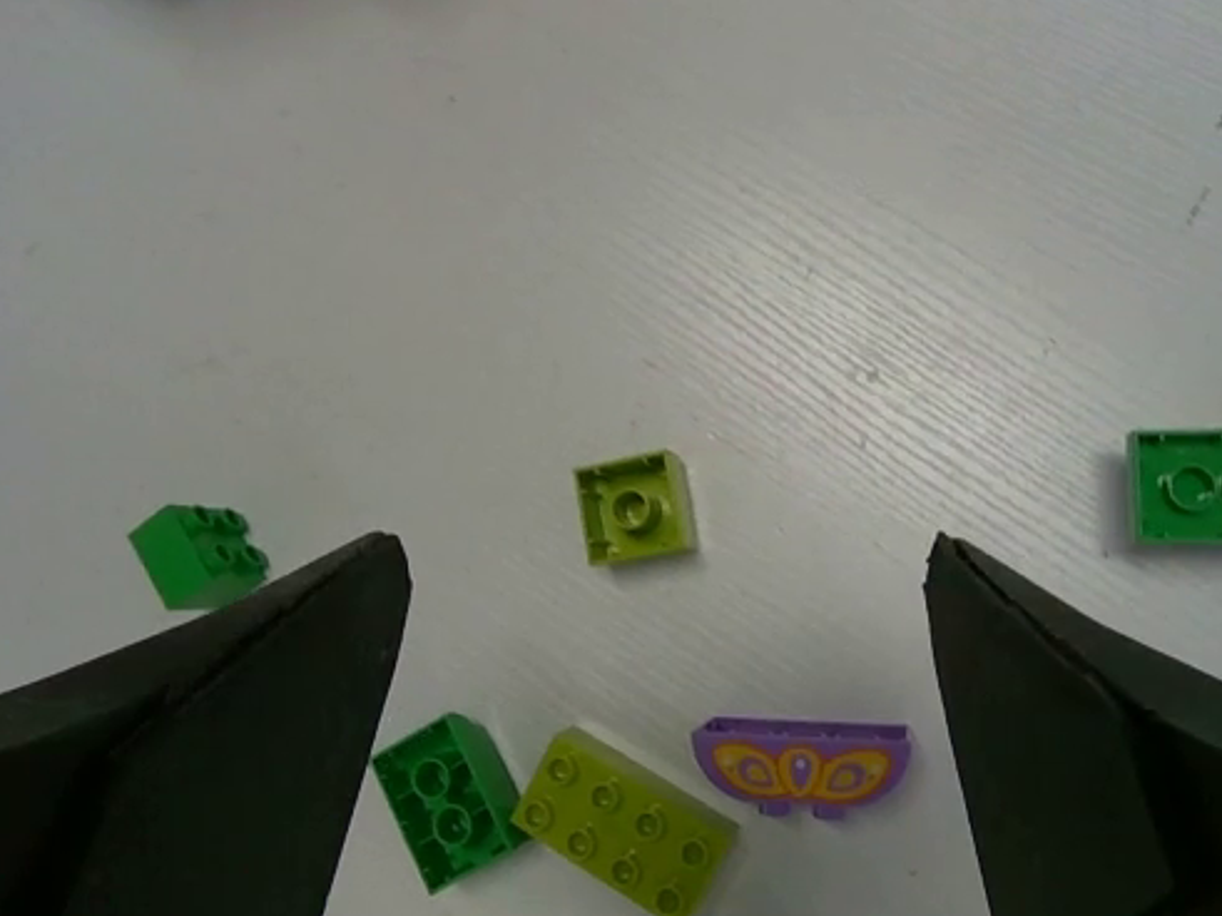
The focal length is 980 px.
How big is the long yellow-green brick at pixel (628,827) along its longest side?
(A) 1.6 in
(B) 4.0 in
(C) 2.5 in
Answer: C
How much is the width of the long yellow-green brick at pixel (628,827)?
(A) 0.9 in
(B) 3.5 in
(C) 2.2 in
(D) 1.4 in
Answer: D
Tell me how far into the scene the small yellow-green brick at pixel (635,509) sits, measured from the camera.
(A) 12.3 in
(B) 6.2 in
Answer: A
